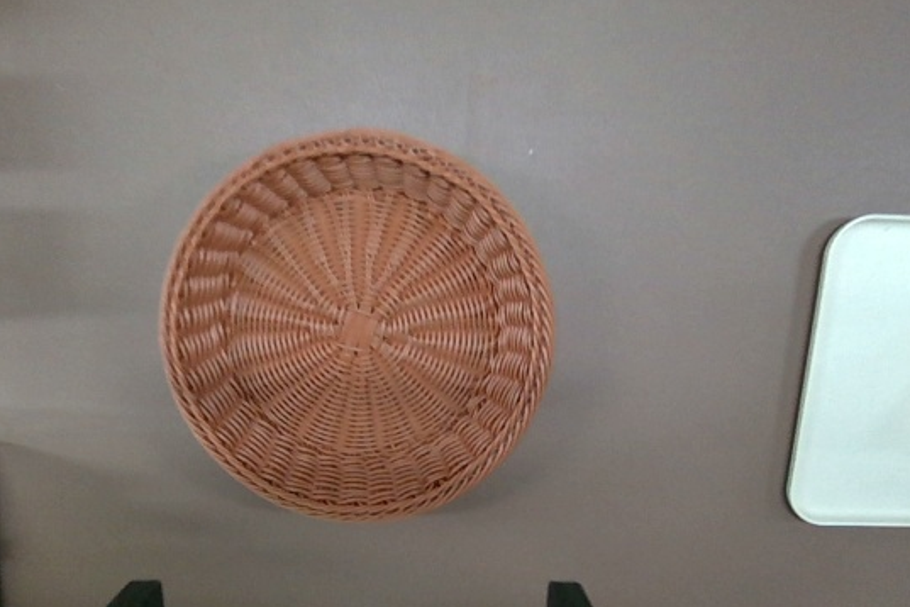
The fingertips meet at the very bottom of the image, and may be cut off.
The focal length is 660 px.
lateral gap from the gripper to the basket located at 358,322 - 1.1 inches to the left.
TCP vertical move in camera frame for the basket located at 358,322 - Up.
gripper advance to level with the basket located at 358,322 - 14.9 inches.
